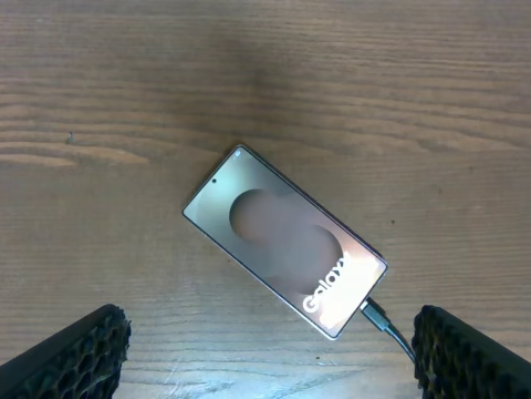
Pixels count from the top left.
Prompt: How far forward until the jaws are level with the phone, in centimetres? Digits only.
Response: 18.2

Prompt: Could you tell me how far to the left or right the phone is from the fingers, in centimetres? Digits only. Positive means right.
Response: 0.3

